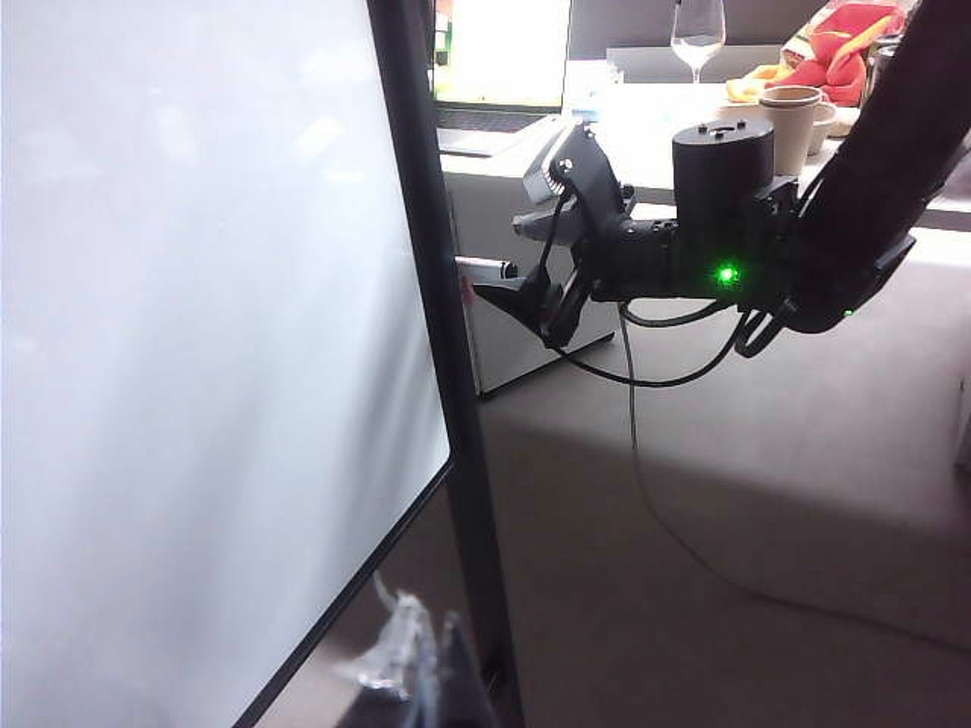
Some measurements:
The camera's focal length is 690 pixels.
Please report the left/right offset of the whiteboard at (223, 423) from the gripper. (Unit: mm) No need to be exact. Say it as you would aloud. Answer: left: one hundred forty-six millimetres
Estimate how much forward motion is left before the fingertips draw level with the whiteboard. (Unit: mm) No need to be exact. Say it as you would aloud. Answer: two hundred fifty-four millimetres
